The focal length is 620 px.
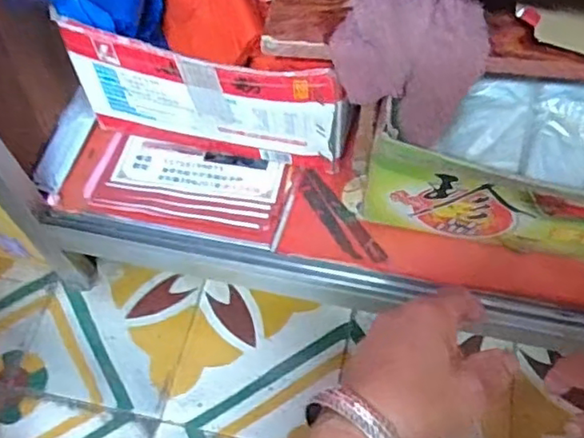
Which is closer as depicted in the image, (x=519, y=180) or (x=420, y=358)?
(x=420, y=358)

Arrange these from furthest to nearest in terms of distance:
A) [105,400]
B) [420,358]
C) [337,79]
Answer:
[105,400], [337,79], [420,358]

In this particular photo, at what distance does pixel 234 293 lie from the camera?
0.82 meters

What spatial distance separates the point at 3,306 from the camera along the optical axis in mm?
851

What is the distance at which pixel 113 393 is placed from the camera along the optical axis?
761 millimetres

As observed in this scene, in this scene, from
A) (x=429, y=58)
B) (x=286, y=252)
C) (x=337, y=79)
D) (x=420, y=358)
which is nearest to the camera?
(x=420, y=358)

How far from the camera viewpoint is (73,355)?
31.16 inches

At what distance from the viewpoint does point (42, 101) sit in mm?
724

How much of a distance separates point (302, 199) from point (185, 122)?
0.527ft

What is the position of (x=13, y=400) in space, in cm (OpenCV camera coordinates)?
(-34.8, 22.7, 77.2)

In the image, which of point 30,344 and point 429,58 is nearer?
point 429,58

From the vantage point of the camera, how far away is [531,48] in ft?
1.72

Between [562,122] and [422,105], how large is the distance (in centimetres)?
15.4

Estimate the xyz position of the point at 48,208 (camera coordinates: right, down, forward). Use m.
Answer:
(-0.279, -0.012, 0.709)

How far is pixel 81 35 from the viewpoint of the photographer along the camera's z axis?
64.0cm

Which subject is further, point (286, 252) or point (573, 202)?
point (286, 252)

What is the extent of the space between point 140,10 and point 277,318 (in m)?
0.40

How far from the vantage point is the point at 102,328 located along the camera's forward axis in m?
0.81

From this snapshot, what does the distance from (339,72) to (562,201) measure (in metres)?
0.23

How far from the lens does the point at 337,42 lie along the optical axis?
21.62 inches

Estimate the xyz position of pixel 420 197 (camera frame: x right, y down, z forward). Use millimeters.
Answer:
(126, -21, 606)

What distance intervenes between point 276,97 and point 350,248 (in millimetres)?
178

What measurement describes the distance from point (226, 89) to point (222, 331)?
327 mm
